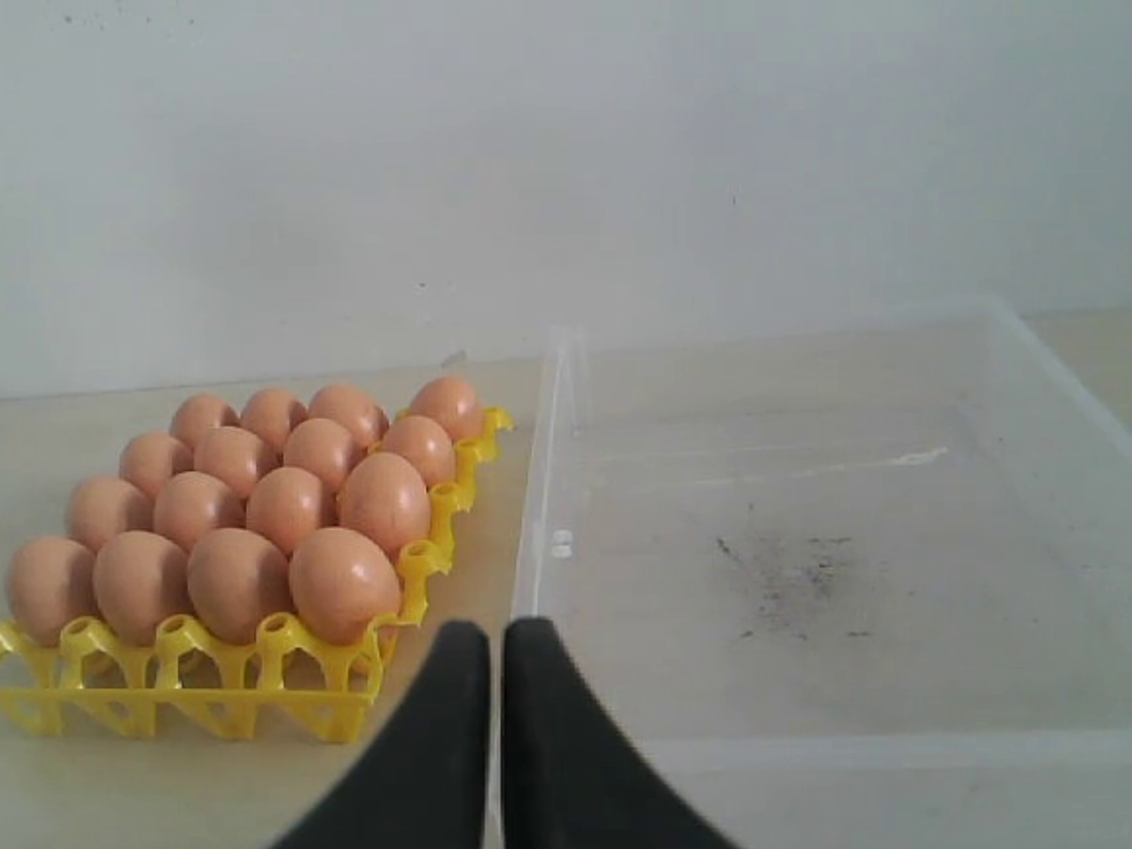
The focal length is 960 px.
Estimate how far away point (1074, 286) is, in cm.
61.5
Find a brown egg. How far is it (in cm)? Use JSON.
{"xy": [343, 581], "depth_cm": 39.8}
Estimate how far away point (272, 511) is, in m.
0.45
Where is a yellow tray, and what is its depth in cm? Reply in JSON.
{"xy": [118, 683], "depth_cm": 43.1}
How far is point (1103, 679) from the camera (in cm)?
35.9
